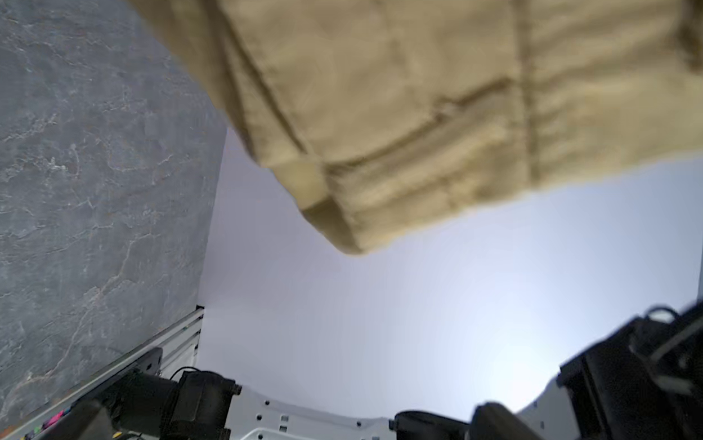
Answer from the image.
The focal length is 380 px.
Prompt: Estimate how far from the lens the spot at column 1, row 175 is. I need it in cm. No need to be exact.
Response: The camera is separated from the spot at column 1, row 175 by 22 cm.

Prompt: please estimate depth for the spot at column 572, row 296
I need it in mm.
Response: The camera is separated from the spot at column 572, row 296 by 795 mm.

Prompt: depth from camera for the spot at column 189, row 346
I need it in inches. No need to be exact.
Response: The estimated depth of the spot at column 189, row 346 from the camera is 27 in.

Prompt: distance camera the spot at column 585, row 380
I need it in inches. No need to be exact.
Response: Seen from the camera, the spot at column 585, row 380 lies at a depth of 12 in.

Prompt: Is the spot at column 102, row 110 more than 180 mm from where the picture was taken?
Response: yes

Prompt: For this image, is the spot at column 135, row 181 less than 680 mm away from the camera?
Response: yes

